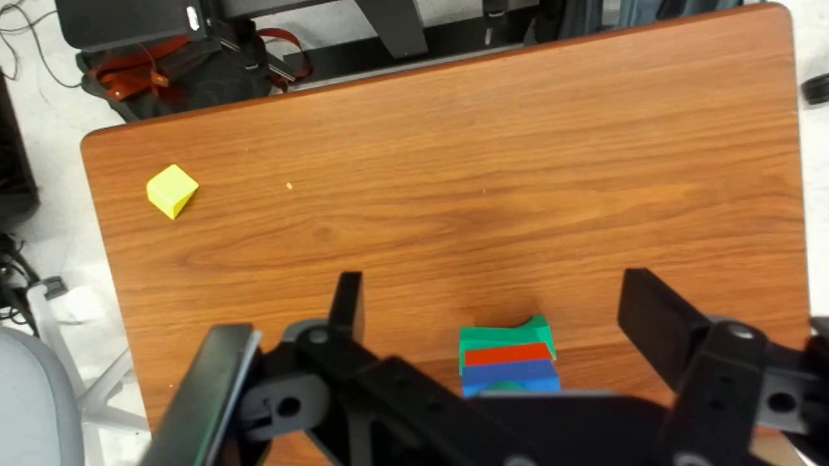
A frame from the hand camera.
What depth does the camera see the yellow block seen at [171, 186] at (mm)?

408 mm.

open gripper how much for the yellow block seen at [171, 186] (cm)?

3.3 cm.

